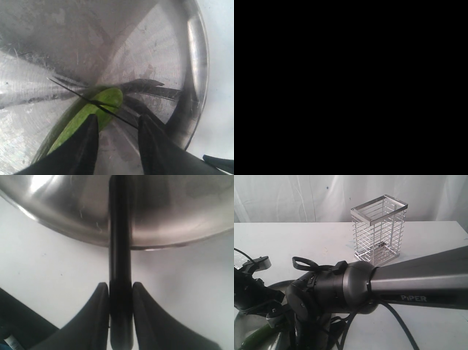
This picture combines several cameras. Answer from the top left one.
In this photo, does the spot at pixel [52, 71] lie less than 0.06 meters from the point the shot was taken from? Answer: nope
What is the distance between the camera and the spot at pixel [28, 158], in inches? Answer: 5.6 inches from the camera.
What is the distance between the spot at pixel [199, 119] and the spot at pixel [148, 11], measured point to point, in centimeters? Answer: Just about 14.2 centimeters.
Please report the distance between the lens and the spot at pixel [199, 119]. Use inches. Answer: It's about 8.6 inches away.
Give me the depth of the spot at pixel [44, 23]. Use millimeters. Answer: I'd estimate 136 millimeters.
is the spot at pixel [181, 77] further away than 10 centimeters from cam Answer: yep
